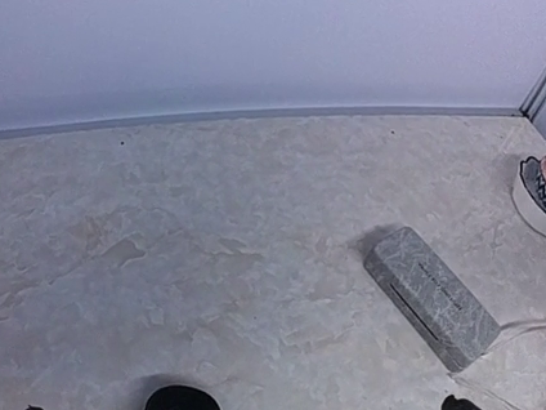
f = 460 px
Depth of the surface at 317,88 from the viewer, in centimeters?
roughly 66.6 cm

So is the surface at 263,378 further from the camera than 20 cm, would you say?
yes

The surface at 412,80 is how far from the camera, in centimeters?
roughly 71.2 cm

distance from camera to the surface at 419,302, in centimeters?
roughly 43.4 cm

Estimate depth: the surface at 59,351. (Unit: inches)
roughly 14.0 in

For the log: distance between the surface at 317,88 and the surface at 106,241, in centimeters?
roughly 38.9 cm

